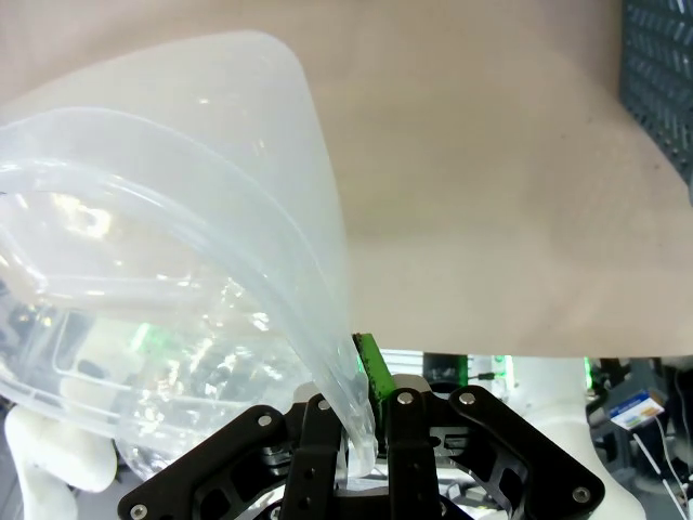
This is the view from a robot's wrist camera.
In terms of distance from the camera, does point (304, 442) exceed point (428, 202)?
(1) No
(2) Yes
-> 1
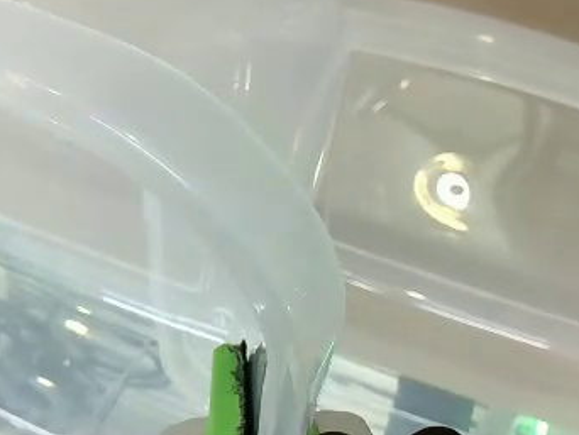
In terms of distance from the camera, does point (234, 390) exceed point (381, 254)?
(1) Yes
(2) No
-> 2
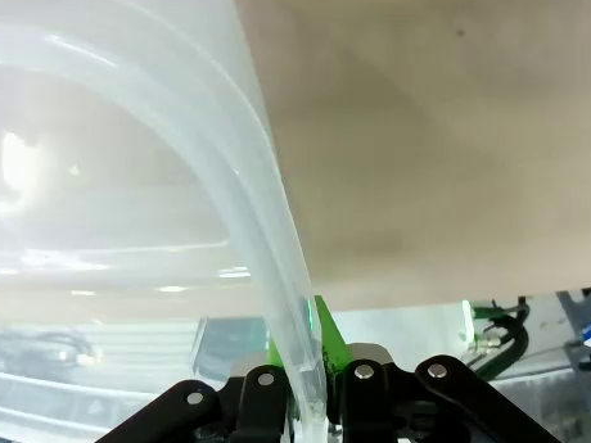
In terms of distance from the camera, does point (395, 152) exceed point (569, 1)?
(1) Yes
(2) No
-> 1
